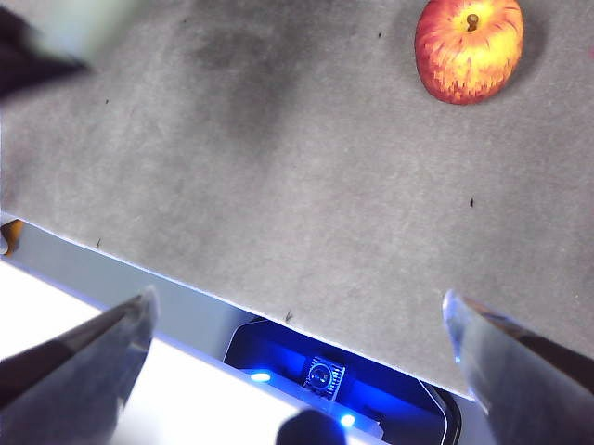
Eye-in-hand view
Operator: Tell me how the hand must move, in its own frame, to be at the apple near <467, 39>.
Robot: 10.1 cm right, 8.3 cm up, 16.9 cm forward.
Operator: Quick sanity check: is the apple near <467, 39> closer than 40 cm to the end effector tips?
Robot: Yep.
